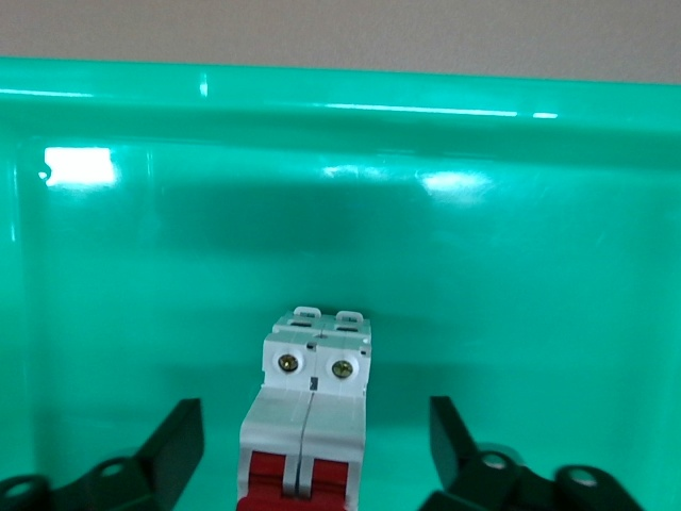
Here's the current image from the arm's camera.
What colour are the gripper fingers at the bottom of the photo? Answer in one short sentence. The gripper fingers are black.
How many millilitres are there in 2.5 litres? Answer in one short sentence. There are 2,500 millilitres in 2.5 litres.
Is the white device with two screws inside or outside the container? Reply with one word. Inside
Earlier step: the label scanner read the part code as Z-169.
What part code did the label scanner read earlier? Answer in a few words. Part code Z-169
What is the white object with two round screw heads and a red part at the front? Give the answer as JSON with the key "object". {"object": "circuit breaker"}
